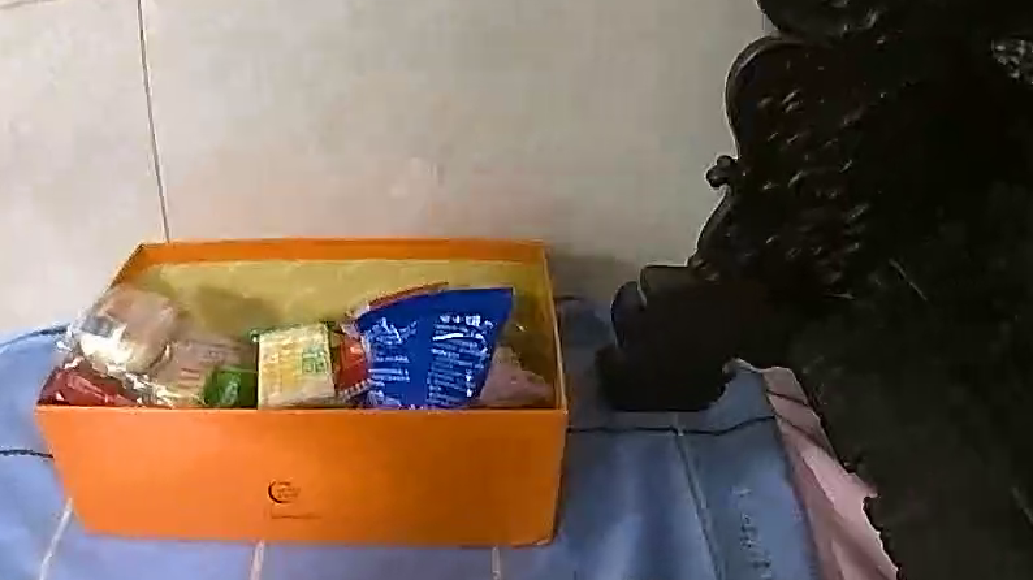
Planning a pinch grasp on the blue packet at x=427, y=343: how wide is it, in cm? 7.4
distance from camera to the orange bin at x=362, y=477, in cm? 46.0
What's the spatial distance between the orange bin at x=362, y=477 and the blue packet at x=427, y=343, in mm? 87
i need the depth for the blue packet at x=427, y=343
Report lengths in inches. 17.7
